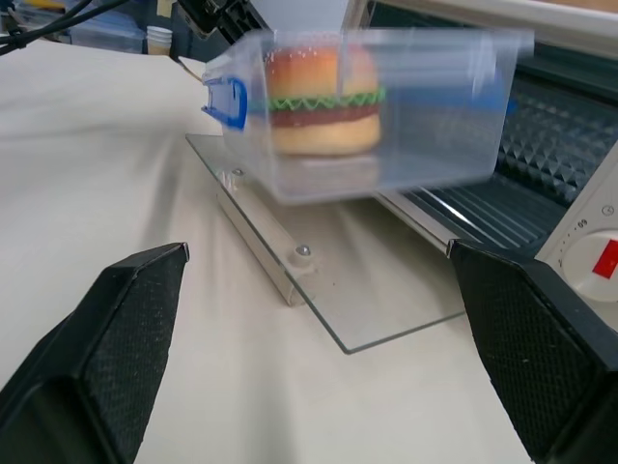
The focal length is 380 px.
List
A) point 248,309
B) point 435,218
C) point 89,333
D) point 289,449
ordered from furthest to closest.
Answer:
1. point 435,218
2. point 248,309
3. point 289,449
4. point 89,333

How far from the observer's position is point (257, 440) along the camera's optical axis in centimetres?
15.6

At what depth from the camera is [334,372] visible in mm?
195

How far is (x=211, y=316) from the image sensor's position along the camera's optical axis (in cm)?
21.0

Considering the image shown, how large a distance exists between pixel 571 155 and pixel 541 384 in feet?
1.10

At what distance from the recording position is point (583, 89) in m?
0.25

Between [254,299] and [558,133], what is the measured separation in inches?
11.31

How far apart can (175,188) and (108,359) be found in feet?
0.91

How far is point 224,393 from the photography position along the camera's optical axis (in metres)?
0.17

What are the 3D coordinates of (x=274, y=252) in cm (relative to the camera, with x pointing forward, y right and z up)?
(24.8, -1.9, -1.4)

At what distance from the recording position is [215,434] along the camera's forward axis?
15.3 cm

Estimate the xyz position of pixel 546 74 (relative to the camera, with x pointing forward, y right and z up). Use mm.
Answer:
(264, 171, 110)

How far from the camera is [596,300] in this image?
0.22m

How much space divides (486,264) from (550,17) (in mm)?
217

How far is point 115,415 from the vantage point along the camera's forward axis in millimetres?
62

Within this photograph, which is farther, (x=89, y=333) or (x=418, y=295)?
(x=418, y=295)

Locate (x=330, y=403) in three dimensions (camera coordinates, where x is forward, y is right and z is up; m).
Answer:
(0.179, 0.013, -0.082)

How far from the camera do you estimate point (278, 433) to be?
16.1cm

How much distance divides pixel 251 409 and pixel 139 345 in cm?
11.2

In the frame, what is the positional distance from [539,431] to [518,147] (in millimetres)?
369

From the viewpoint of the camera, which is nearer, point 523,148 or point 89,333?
point 89,333

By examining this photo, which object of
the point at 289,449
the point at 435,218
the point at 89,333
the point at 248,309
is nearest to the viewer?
the point at 89,333

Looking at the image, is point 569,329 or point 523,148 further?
point 523,148
